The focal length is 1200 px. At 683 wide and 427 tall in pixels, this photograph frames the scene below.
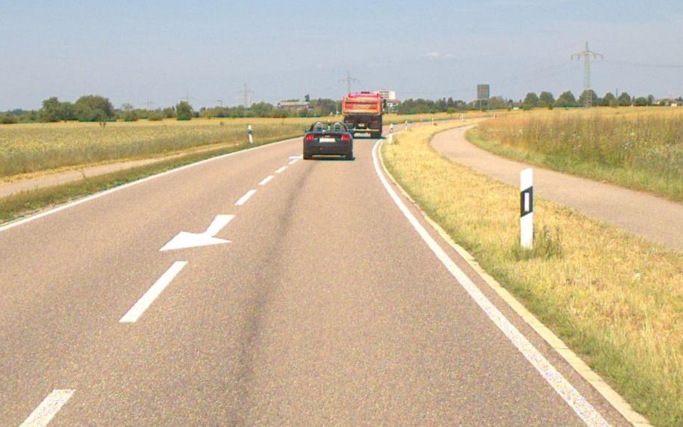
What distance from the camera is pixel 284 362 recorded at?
7562 millimetres

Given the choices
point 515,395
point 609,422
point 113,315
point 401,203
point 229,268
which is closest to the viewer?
point 609,422

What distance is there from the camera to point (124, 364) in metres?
7.45

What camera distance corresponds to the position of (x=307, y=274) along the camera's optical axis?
1165 cm

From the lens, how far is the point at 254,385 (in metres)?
6.93

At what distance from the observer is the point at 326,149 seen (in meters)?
41.2

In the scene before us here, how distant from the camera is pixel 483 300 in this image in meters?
10.3

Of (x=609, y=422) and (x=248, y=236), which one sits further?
(x=248, y=236)

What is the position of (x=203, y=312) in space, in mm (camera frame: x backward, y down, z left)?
(-9430, 729, 1075)

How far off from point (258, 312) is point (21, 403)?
130 inches

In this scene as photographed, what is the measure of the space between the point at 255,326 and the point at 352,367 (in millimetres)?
1498

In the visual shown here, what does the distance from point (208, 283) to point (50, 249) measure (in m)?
3.25

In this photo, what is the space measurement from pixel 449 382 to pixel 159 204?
14.0 meters

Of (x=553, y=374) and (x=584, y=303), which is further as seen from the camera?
(x=584, y=303)

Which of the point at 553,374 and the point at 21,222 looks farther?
the point at 21,222

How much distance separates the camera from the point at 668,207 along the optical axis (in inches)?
896

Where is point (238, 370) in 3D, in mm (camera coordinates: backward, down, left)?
(-7379, 905, 628)

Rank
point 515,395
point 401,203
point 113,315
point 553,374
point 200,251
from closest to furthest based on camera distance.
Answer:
1. point 515,395
2. point 553,374
3. point 113,315
4. point 200,251
5. point 401,203

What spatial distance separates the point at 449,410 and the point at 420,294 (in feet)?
13.8

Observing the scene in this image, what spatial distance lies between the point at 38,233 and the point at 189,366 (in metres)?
8.42

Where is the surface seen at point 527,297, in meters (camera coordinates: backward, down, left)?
(-10.39, 0.68, -1.60)

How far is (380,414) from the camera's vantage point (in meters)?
6.32

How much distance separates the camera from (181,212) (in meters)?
18.8
